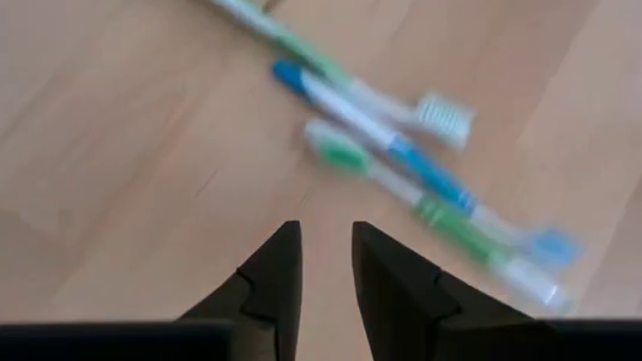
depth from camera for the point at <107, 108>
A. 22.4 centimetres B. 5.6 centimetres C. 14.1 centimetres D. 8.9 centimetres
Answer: C.
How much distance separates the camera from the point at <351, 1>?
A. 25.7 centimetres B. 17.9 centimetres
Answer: B.
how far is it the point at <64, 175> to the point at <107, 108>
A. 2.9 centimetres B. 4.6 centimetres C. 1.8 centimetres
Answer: A.
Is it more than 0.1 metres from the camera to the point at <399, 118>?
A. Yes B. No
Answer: A.
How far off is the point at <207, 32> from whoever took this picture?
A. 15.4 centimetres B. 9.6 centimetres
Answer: A.
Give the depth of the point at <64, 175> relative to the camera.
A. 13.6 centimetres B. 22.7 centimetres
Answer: A.
